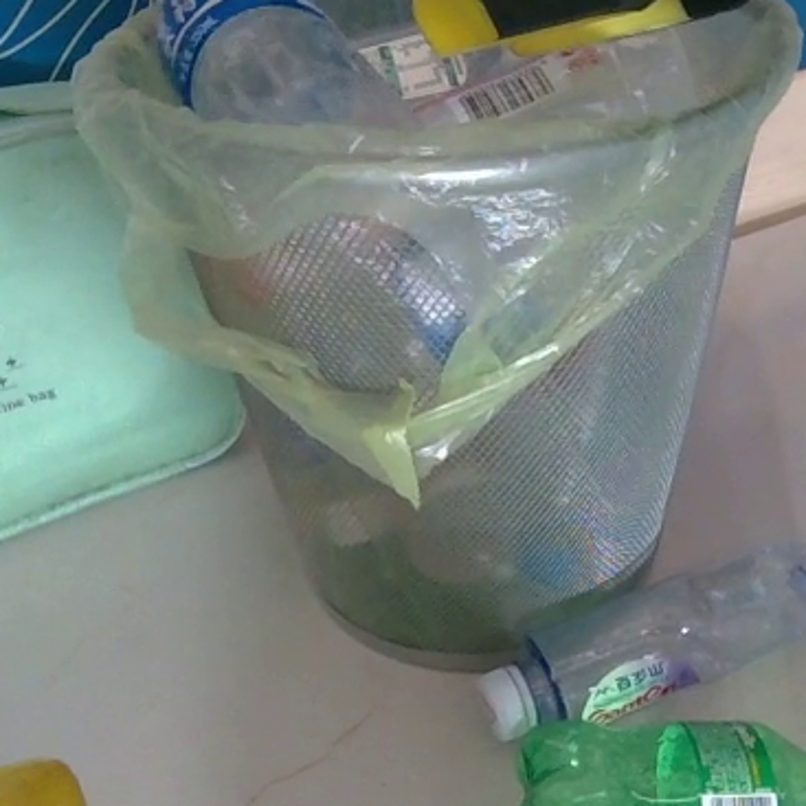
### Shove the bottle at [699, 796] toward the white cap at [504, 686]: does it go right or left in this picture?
Left.

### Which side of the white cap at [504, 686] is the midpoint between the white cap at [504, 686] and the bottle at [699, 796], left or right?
Right.

